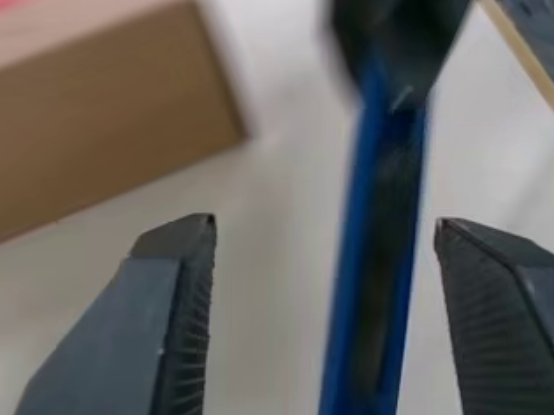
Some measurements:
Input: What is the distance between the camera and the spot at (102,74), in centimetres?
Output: 22.2 centimeters.
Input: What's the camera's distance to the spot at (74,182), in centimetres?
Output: 24.1 centimeters.
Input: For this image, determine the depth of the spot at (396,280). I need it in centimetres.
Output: 13.1 centimeters.
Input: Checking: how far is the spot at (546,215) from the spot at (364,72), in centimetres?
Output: 7.9 centimeters.
